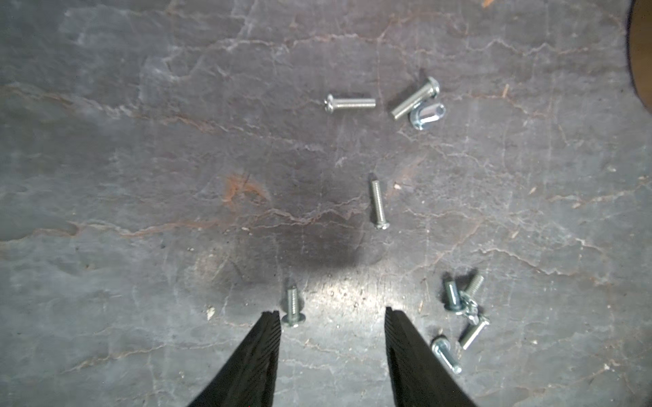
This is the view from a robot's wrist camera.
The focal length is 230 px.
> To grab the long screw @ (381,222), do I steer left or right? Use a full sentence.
Aligning the TCP with the long screw @ (381,222) requires a shift to the right.
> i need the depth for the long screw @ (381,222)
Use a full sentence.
Relative to the camera, the long screw @ (381,222) sits at a depth of 11.2 cm.
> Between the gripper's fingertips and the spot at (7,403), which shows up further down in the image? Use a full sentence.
In the image, the spot at (7,403) appears further down.
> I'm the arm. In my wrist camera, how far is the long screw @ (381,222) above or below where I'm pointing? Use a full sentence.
In the gripper's frame, the long screw @ (381,222) sits relative to its pointing line, up or down, at 2.7 cm up.
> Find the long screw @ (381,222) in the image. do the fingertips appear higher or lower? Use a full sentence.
In the image, the fingertips appear lower than the long screw @ (381,222).
